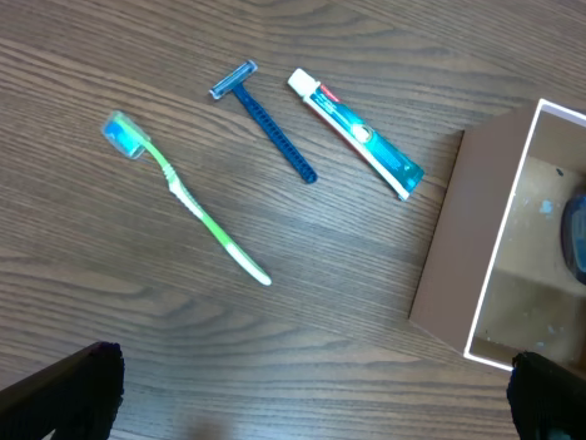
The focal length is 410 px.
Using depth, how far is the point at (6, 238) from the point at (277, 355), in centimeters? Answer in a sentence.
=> The point at (6, 238) and the point at (277, 355) are 23.9 cm apart.
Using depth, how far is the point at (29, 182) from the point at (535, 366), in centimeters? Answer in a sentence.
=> The point at (29, 182) and the point at (535, 366) are 37.0 cm apart.
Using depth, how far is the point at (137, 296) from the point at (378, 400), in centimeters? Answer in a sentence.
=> The point at (137, 296) and the point at (378, 400) are 23.1 cm apart.
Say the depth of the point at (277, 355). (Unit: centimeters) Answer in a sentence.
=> The point at (277, 355) lies at roughly 35.5 cm from the camera.
